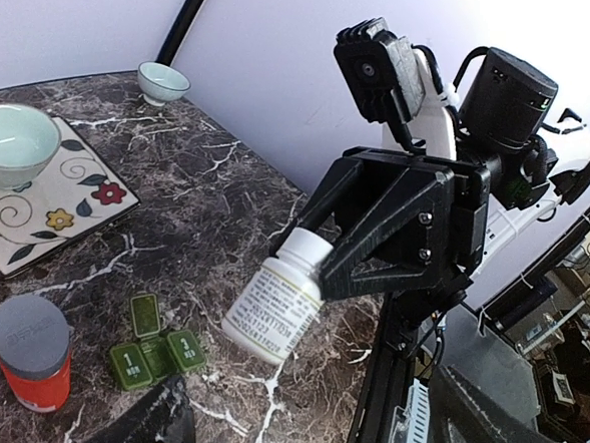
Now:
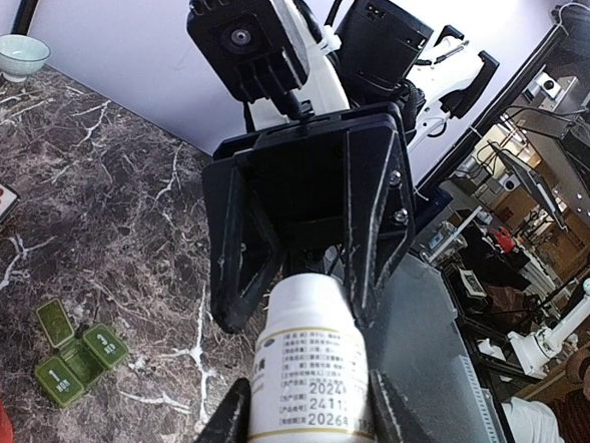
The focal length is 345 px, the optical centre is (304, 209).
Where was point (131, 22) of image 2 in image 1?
[269, 73]
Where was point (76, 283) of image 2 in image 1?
[175, 290]
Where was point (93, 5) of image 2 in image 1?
[234, 51]
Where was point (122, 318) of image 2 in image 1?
[209, 333]
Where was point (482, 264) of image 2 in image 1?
[577, 369]
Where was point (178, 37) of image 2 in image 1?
[311, 92]
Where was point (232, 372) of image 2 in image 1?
[301, 412]
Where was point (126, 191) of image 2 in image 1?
[241, 225]
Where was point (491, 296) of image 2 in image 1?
[579, 404]
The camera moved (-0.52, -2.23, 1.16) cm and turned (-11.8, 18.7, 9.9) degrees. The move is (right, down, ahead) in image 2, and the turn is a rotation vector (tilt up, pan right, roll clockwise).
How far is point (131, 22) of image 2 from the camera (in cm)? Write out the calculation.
In image 1: (269, 73)
Lens distortion: too large to triangulate
Estimated depth ≈ 56.6 cm
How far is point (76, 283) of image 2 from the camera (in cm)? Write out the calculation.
In image 1: (175, 290)
Lens distortion: too large to triangulate
Estimated depth ≈ 29.9 cm
